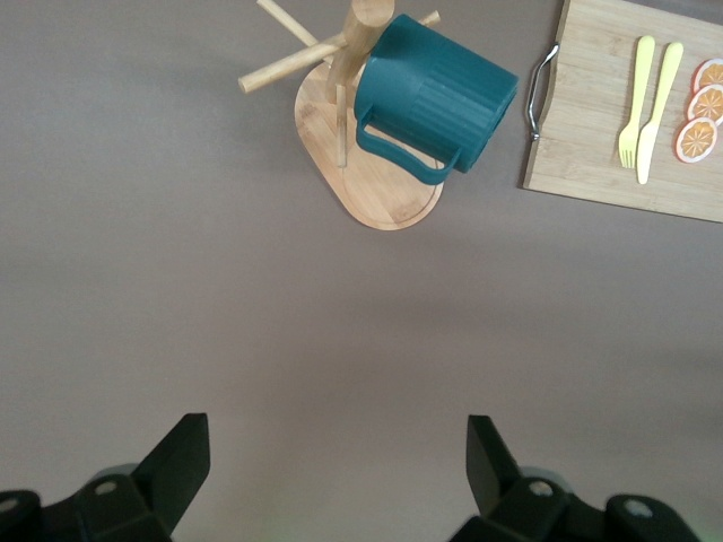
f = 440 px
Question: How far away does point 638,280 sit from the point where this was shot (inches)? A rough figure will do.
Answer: Approximately 25 inches.

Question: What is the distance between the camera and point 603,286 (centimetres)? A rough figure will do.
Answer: It's roughly 63 centimetres from the lens.

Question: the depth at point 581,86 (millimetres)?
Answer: That's 547 millimetres.

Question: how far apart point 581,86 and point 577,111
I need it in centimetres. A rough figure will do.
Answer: Looks like 3 centimetres.

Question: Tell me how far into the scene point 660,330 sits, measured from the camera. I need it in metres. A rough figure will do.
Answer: 0.66 metres.

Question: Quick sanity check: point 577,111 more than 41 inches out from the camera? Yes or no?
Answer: No.

